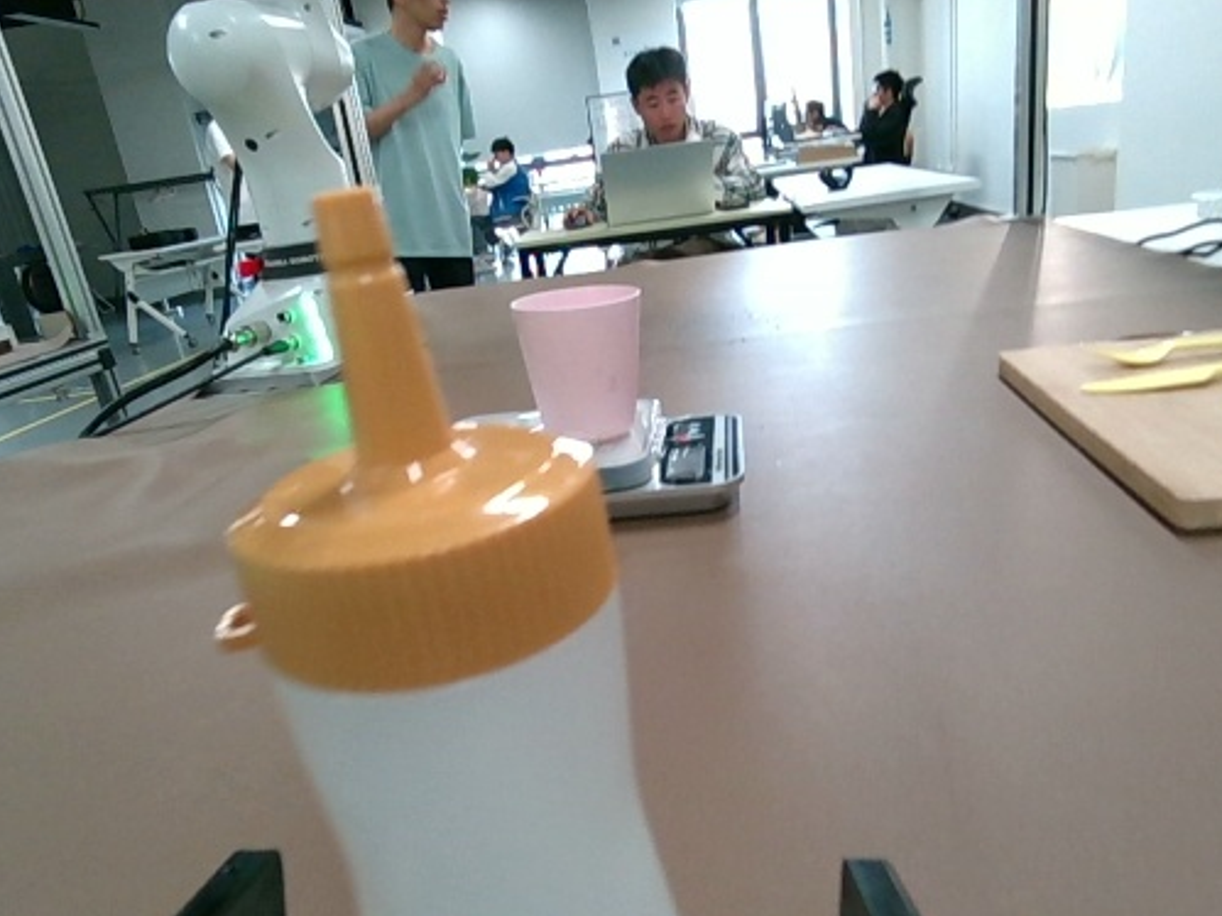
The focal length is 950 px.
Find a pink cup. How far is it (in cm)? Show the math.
Location: (574, 331)
Opposite edges: (525, 362), (637, 362)
Size in pixels = 637 - 525 = 112 px
Physical size ≈ 6.6 cm
Depth = focal length * physical size / size in pixels = 950 * 6.6 / 112 = 56.0 cm
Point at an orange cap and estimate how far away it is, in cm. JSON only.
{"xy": [422, 557], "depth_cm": 11.2}
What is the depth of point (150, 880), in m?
0.30
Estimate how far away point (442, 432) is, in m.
0.13
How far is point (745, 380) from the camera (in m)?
0.82
